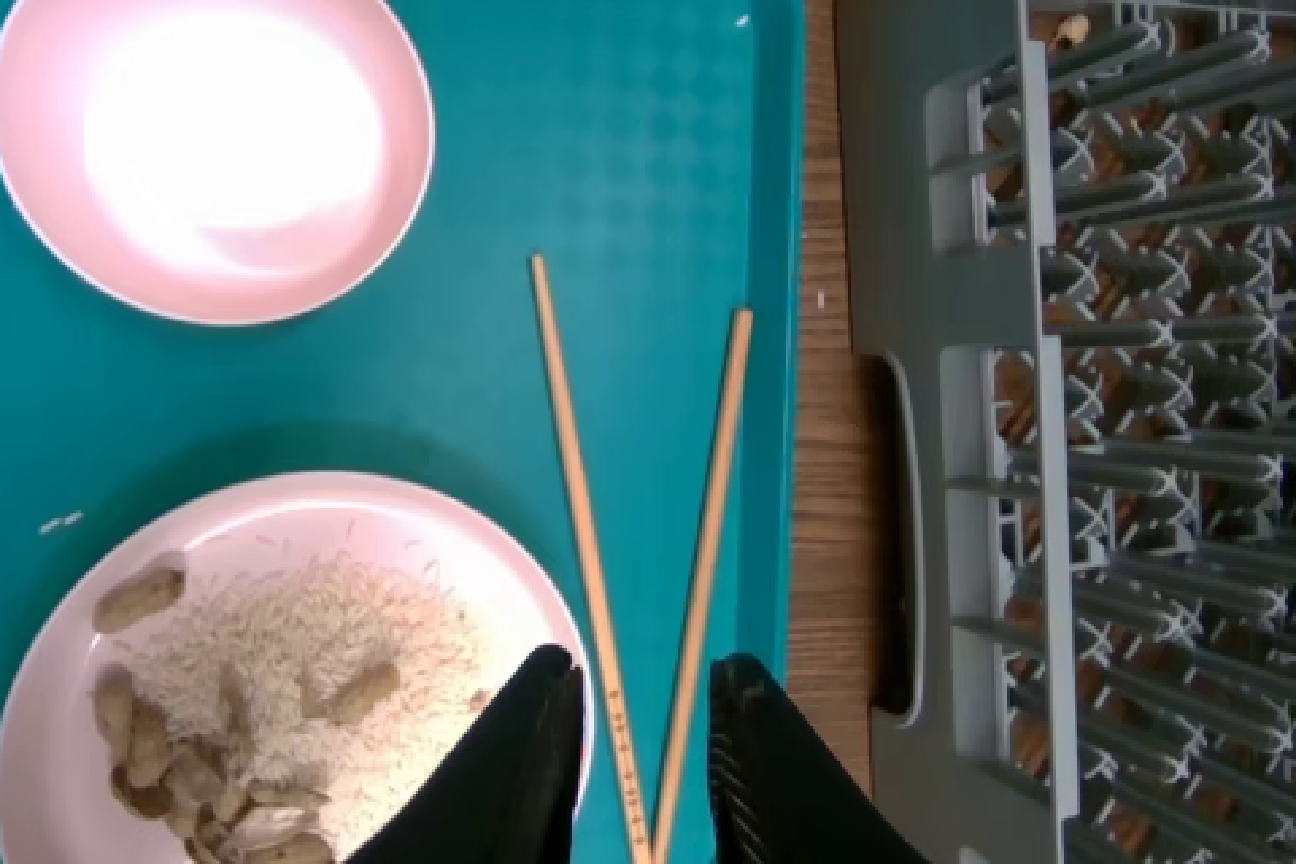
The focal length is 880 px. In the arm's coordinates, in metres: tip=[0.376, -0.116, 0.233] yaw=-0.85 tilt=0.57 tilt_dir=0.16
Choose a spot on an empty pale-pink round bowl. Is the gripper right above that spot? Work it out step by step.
Empty pale-pink round bowl: at (209, 114)
Going straight down, the gripper lands at: (435, 479)
Error right in the image ~ -0.077 m
Error up in the image ~ 0.122 m
Image right, in the arm's axes = (cos(yaw), sin(yaw)) = (cos(-0.85), sin(-0.85)) = (0.660, -0.751)
Image up, in the arm's axes = (-sin(yaw), cos(yaw)) = (0.751, 0.660)
Move = error right * image right + error up * image up = -0.077 * (0.660, -0.751) + 0.122 * (0.751, 0.660) = (0.041, 0.138) m
Target = tip + move = (0.376, -0.116) + (0.041, 0.138) = (0.417, 0.022) m
Distance to move = sqrt(0.041**2 + 0.138**2) = 0.144 m
Lined up (within 0.02 m)? 0.144 >= 0.02, so no
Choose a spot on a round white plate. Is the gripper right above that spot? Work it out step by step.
Round white plate: at (298, 503)
Going straight down, the gripper lands at: (435, 479)
Error right in the image ~ -0.047 m
Error up in the image ~ -0.007 m
Image right, in the arm's axes = (cos(yaw), sin(yaw)) = (cos(-0.85), sin(-0.85)) = (0.660, -0.751)
Image up, in the arm's axes = (-sin(yaw), cos(yaw)) = (0.751, 0.660)
Move = error right * image right + error up * image up = -0.047 * (0.660, -0.751) + (-0.007) * (0.751, 0.660) = (-0.036, 0.031) m
Target = tip + move = (0.376, -0.116) + (-0.036, 0.031) = (0.340, -0.085) m
Distance to move = sqrt((-0.036)**2 + 0.031**2) = 0.048 m
Lined up (within 0.02 m)? 0.048 >= 0.02, so no
